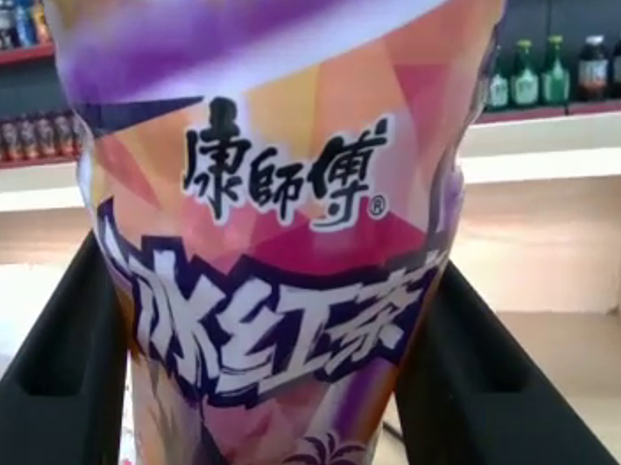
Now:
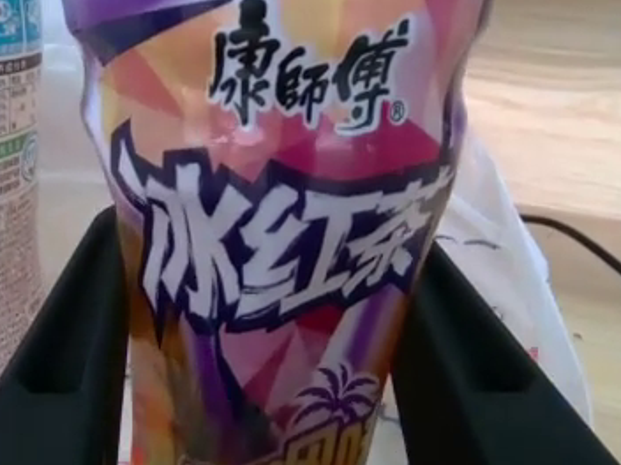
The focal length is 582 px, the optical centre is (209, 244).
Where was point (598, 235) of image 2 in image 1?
hidden
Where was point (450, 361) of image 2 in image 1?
on the gripper
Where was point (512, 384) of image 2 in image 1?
on the gripper
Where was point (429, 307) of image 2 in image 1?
on the gripper
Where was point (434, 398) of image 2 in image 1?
on the gripper
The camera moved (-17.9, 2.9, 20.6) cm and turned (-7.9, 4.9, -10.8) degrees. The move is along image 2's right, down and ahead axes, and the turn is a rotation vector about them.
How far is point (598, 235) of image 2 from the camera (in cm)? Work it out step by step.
In image 1: hidden, so can't triangulate
Depth ≈ 38.2 cm
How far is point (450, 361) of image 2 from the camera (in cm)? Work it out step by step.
In image 1: it moves with the camera, so can't triangulate
Depth ≈ 8.6 cm
